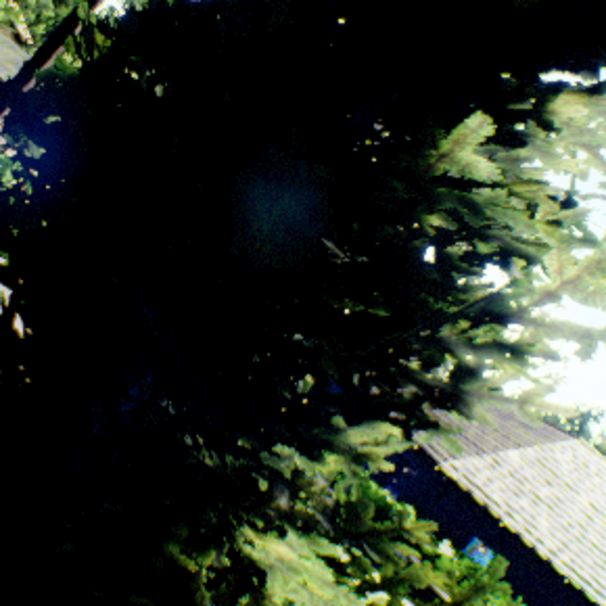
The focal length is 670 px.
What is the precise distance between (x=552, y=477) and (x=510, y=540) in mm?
3822

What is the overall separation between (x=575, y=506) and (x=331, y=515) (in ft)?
86.7

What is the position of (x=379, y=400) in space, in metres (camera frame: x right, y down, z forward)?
(0.40, 0.52, 4.23)

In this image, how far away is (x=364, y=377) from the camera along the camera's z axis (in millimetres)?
4645

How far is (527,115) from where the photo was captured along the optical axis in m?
3.63

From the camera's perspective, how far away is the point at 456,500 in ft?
83.9

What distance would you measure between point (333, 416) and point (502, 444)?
1015 inches

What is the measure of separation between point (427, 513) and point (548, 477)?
5504 millimetres

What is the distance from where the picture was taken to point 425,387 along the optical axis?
418cm

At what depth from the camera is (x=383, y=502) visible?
23.0 meters

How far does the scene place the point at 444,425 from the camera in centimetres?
434

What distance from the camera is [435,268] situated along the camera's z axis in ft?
12.1

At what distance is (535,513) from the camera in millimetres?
26693

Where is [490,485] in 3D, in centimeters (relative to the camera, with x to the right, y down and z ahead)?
(600, 587, 2613)

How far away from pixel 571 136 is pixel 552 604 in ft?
81.6

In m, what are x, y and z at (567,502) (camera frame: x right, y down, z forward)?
(8.99, 6.69, 28.05)

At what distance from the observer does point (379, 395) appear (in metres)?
4.28
